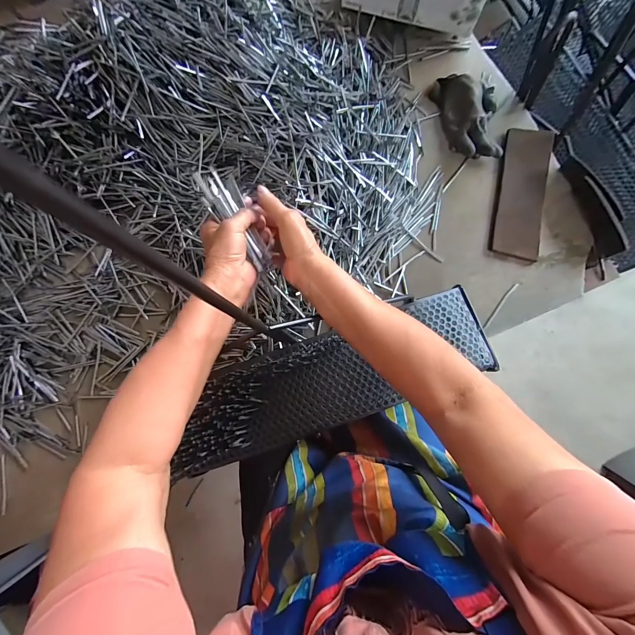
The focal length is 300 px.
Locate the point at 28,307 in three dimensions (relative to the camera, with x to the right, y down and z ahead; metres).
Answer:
(-0.585, -0.020, 0.608)

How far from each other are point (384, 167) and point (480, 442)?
0.512m

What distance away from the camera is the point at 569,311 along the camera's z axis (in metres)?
1.228

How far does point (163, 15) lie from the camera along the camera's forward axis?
1.756 ft

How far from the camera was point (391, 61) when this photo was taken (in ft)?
2.107

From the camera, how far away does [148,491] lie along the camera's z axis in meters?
0.257

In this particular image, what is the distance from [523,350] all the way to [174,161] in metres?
1.181

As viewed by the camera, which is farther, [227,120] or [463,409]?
[227,120]

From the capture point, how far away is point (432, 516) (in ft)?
1.175

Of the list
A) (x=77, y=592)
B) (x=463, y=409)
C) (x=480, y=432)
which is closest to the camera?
(x=77, y=592)

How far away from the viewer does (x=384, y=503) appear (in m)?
0.381

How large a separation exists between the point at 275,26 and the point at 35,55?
0.441 metres

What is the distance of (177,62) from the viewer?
54.1cm

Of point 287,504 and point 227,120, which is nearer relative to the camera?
point 287,504

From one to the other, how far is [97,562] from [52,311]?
0.585 metres

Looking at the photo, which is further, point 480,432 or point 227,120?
point 227,120

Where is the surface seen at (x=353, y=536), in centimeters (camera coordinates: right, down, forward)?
(4.0, 24.7, 33.9)

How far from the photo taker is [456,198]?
0.585 meters

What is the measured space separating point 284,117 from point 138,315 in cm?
46.7

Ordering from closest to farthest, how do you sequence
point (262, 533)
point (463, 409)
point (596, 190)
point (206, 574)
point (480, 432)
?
point (480, 432) < point (463, 409) < point (262, 533) < point (596, 190) < point (206, 574)

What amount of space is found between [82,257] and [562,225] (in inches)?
37.54

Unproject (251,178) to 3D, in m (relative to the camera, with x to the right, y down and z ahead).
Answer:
(-0.121, -0.257, 0.554)

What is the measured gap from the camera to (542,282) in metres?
0.542
